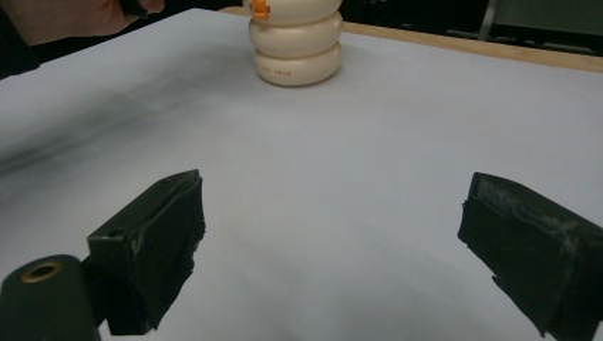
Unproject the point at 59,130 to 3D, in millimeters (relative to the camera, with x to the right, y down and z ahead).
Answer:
(-249, -41, 315)

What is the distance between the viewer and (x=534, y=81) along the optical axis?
1.026 feet

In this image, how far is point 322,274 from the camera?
0.177 metres

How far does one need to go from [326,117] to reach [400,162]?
0.287ft

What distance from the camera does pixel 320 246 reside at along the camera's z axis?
0.192m

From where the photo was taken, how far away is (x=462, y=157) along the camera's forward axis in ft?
0.787

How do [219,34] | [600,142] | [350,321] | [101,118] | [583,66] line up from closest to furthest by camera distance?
[350,321] < [600,142] < [101,118] < [583,66] < [219,34]

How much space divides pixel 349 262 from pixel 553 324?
0.400ft

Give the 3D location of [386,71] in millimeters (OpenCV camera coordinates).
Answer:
(97, -113, 353)

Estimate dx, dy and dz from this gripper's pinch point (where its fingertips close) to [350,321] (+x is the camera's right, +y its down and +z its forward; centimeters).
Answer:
(1.7, 7.1, 4.5)

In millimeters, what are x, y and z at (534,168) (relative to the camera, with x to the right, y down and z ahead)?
(171, -1, 225)

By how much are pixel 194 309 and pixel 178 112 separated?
0.705 ft

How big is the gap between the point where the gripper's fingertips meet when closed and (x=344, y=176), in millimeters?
124

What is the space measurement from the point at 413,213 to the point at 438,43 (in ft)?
1.117

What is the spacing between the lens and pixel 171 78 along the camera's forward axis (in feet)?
1.252

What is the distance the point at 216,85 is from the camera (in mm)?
358

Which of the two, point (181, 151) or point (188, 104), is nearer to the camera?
point (181, 151)

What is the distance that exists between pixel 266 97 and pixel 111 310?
0.944 ft

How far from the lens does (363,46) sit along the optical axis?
41.0 centimetres

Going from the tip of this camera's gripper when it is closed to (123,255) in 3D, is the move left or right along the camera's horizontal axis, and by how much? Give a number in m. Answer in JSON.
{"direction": "left", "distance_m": 0.043}

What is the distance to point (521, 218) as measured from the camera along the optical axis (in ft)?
0.232

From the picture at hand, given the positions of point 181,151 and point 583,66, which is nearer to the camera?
point 181,151

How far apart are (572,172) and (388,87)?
0.172 m

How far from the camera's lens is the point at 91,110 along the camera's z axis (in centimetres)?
33.9

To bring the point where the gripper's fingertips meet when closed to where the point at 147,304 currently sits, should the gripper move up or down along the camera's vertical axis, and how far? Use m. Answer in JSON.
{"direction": "down", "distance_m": 0.022}

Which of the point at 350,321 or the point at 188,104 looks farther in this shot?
the point at 188,104

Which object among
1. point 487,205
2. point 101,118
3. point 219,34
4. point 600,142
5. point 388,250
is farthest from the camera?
point 219,34
